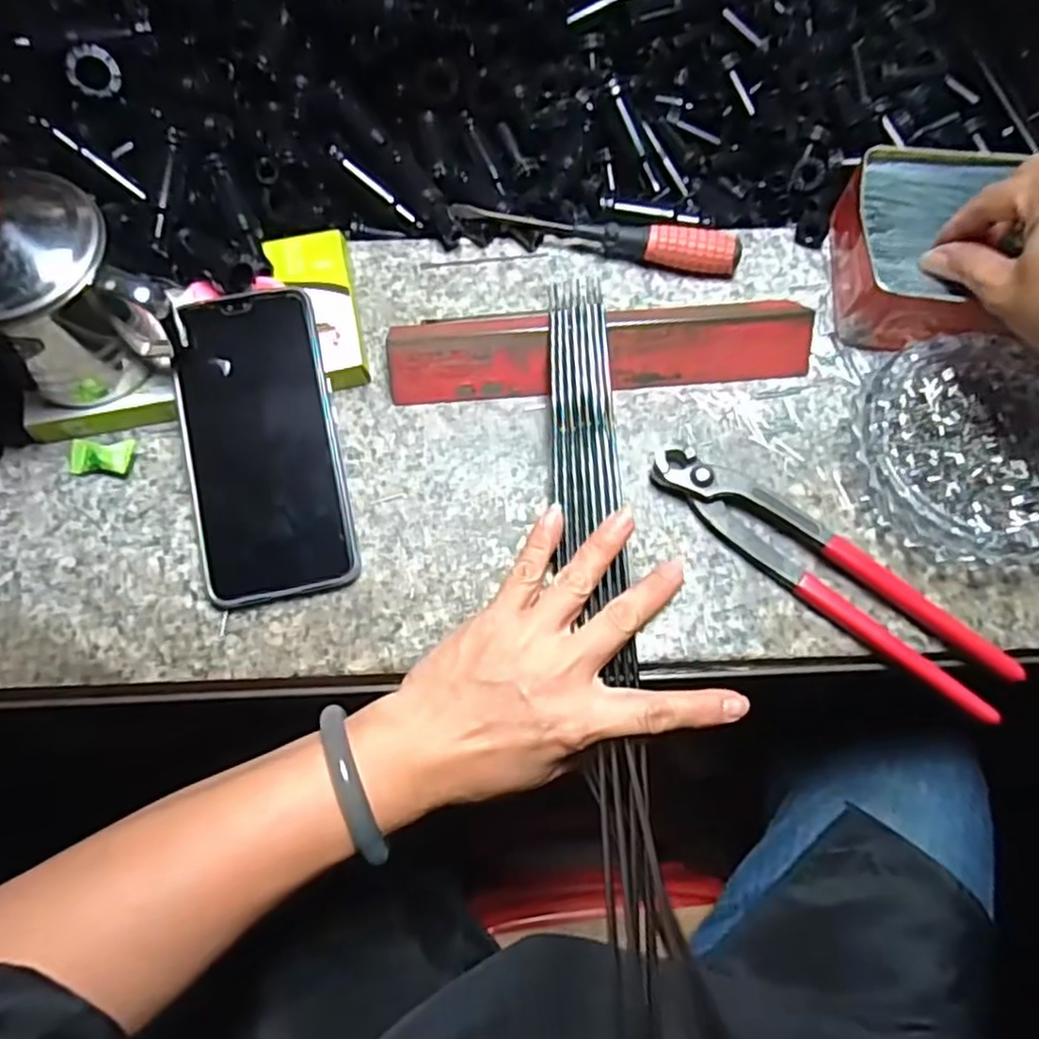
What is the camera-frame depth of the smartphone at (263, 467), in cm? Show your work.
Edge pixels: (235, 294), (286, 599)
Physical size parallel to the image plane ≈ 15.7 cm
Size in the image = sqrt((286 - 235)^2 + (599 - 294)^2) = 309 px
Focal length ≈ 710 px
Distance from the camera = focal length * physical size / size in the image = 710 * 15.7 / 309 = 36.1 cm
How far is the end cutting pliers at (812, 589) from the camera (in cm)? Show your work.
Edge pixels: (650, 472), (1000, 716)
Physical size parallel to the image plane ≈ 21.4 cm
Size in the image = sqrt((1000 - 650)^2 + (716 - 472)^2) = 427 px
Distance from the camera = focal length * physical size / size in the image = 710 * 21.4 / 427 = 35.6 cm
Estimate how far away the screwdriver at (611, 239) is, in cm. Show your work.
Edge pixels: (454, 217), (741, 256)
Physical size parallel to the image plane ≈ 17.0 cm
Size in the image = sqrt((741 - 454)^2 + (256 - 217)^2) = 290 px
Distance from the camera = focal length * physical size / size in the image = 710 * 17.0 / 290 = 41.6 cm
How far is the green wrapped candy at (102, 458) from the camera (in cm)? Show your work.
Edge pixels: (68, 458), (135, 458)
Physical size parallel to the image plane ≈ 3.5 cm
Size in the image = 135 - 68 = 67 px
Distance from the camera = focal length * physical size / size in the image = 710 * 3.5 / 67 = 37.1 cm
